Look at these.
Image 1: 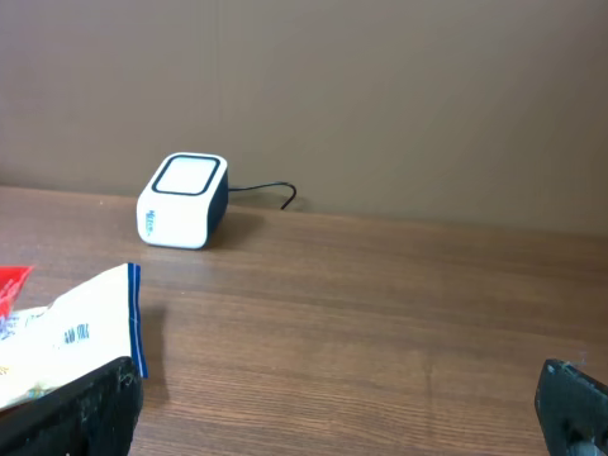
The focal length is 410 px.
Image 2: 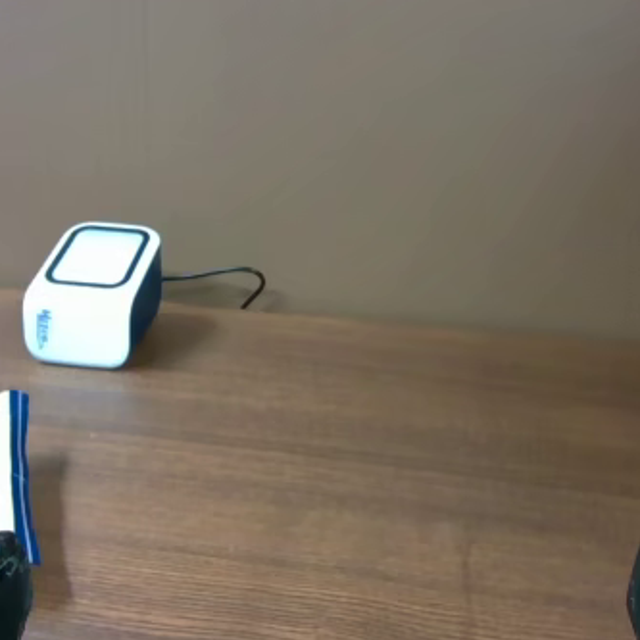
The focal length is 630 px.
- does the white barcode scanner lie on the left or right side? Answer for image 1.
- left
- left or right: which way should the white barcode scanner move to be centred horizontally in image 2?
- right
